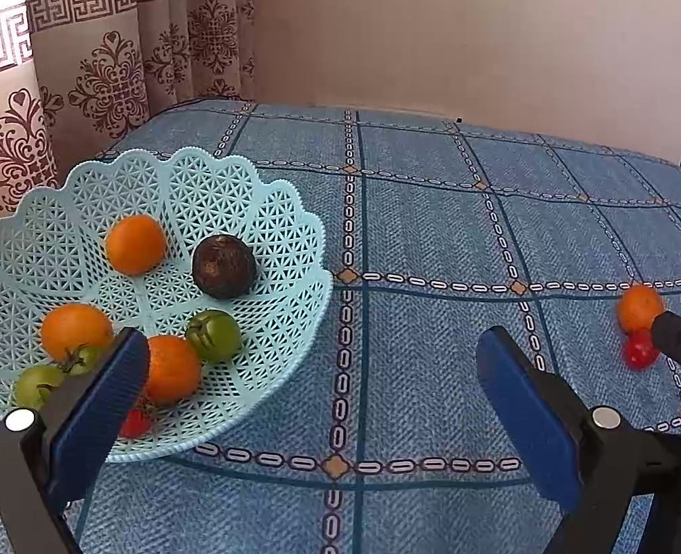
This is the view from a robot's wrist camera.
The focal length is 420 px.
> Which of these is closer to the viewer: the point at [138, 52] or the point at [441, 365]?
That's the point at [441, 365].
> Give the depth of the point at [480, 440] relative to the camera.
The depth is 0.207 m.
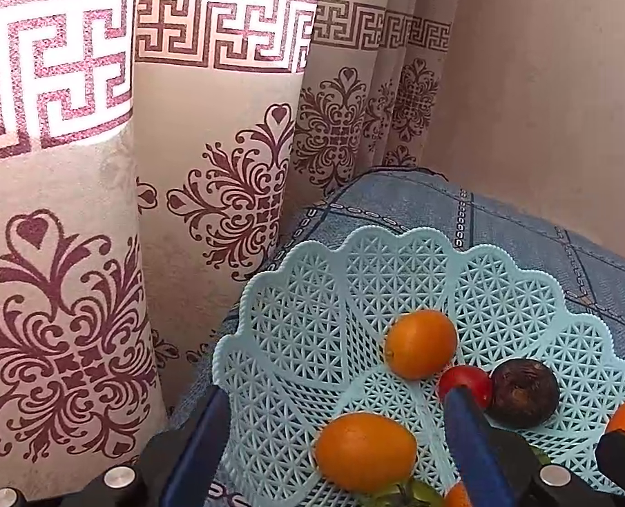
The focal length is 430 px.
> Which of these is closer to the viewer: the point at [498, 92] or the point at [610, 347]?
That's the point at [610, 347].
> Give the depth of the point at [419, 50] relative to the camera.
The depth is 0.618 m.
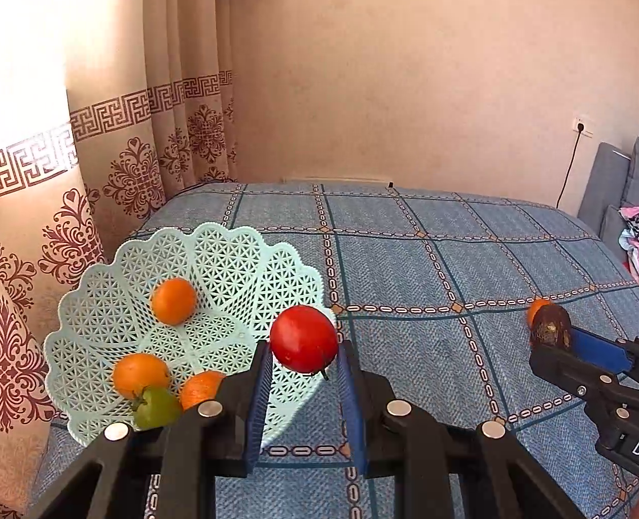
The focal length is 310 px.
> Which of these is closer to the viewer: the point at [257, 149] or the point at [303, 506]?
That's the point at [303, 506].
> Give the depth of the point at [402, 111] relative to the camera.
The depth is 0.999 m.
